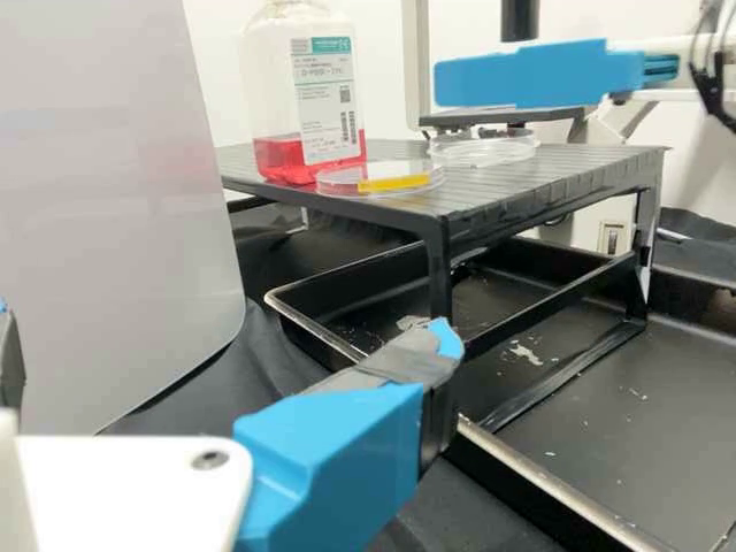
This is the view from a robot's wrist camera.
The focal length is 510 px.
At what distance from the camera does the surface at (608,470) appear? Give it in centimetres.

Somewhere near 31 centimetres.

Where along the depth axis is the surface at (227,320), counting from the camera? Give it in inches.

Around 19 inches.

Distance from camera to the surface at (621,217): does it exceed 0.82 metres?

no

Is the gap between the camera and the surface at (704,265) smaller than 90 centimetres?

yes

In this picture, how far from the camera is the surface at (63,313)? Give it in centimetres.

About 36 centimetres from the camera.

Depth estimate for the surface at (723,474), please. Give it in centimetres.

Maybe 30 centimetres.

